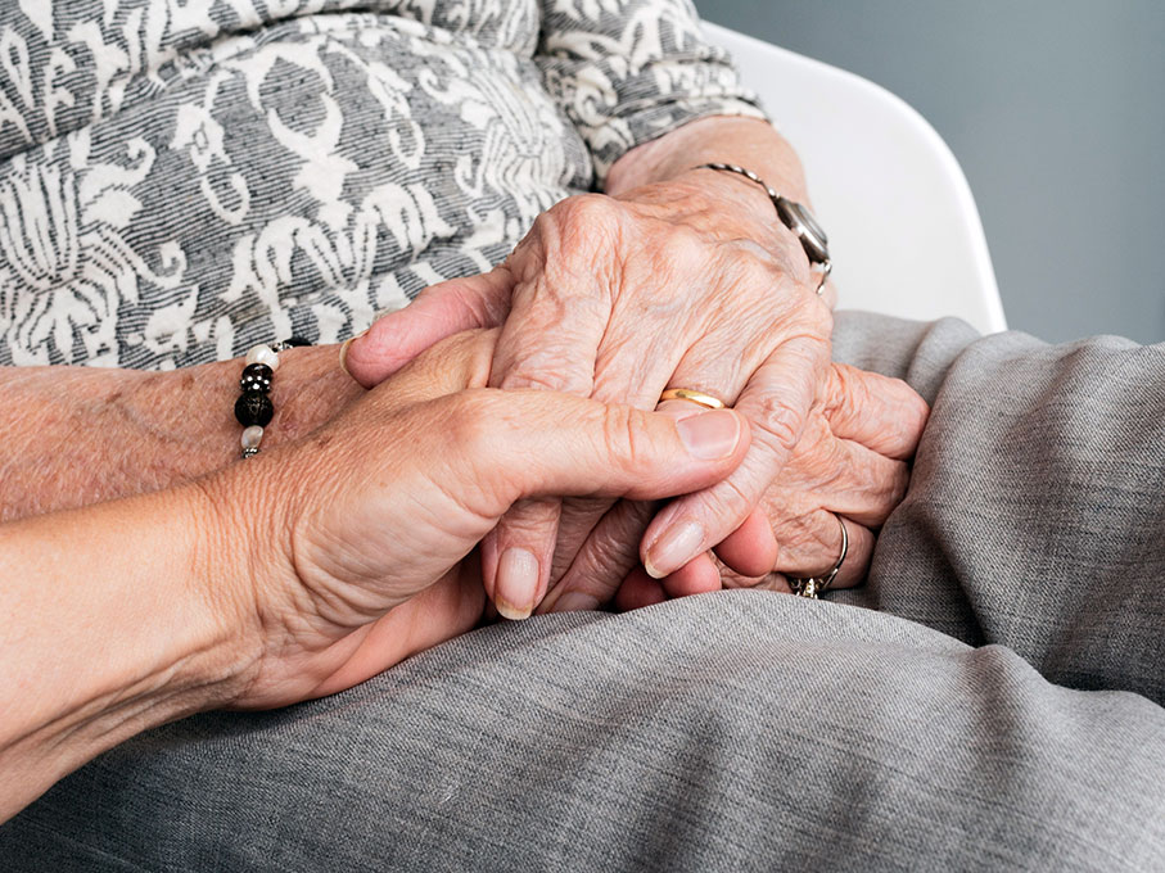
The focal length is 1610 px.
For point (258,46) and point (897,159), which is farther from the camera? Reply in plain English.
Point (897,159) is the farther one.
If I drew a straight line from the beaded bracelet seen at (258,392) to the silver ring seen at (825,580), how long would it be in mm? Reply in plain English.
approx 140 mm
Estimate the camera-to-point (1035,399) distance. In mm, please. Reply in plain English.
Approximately 355 mm.
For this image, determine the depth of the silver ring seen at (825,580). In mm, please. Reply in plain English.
384 mm.
